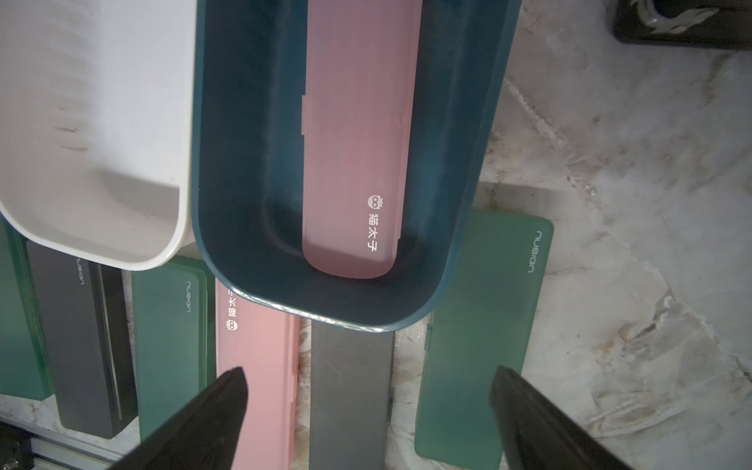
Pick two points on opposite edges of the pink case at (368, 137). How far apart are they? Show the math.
Real size ≈ 7.5 cm
Endpoints: (302, 134), (409, 140)
Size in the image = sqrt((409 - 302)^2 + (140 - 134)^2) = 107 px
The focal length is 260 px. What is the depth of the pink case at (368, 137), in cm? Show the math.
Depth = focal length * real size / size in the image = 260 * 7.5 / 107 = 18.2 cm
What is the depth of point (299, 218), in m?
0.218
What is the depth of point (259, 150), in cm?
20.3
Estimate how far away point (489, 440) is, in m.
0.210
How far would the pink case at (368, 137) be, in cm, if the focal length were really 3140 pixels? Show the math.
Depth = focal length * real size / size in the image = 3140 * 7.5 / 107 = 220.1 cm
